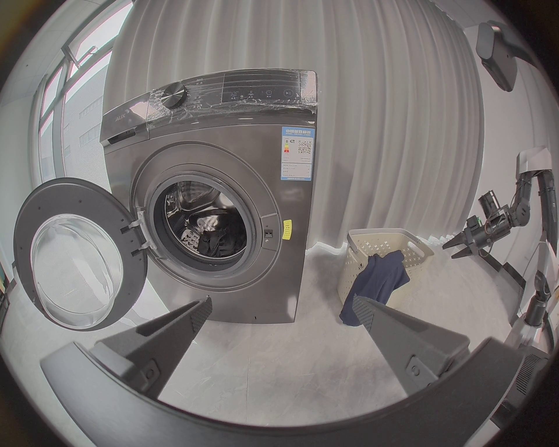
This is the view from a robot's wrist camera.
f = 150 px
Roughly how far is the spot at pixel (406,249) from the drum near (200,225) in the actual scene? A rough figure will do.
About 1071mm.
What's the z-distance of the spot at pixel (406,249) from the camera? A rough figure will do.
About 643mm.
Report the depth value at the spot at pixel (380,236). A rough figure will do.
About 678mm.
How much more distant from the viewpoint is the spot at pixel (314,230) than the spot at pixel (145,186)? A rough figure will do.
About 730mm.
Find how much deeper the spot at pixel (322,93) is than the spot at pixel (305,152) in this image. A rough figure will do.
About 325mm.
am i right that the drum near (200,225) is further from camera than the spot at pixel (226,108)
Yes.
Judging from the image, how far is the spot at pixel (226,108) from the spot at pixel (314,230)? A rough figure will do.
About 921mm.
